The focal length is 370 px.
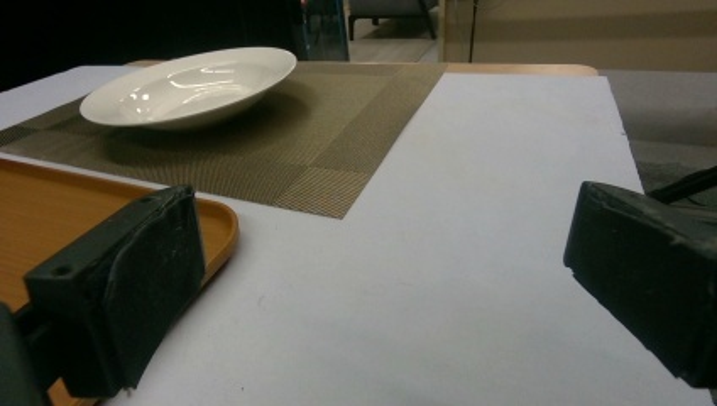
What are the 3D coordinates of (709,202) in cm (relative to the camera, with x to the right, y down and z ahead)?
(110.5, -0.1, 114.9)

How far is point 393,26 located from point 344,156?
374.0 cm

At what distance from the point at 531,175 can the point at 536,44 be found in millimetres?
1332

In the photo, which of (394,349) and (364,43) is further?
(364,43)

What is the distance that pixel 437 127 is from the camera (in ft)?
1.01

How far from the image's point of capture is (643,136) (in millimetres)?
1543

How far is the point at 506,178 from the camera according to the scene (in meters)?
0.24

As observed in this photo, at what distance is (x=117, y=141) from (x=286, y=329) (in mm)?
311

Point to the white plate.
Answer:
[188, 83]

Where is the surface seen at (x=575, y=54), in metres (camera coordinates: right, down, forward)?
(0.779, -0.528, 1.304)

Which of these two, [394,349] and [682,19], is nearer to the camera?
[394,349]

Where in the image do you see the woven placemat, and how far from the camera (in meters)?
(339, 127), 0.330 meters

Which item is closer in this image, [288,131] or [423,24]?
[288,131]

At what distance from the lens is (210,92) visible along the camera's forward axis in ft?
1.40

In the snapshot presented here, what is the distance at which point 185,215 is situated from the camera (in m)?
0.08

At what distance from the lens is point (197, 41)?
1218mm

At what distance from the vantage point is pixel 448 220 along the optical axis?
21.1 centimetres

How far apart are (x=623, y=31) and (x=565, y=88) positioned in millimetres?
1218

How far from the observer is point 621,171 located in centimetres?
23.0
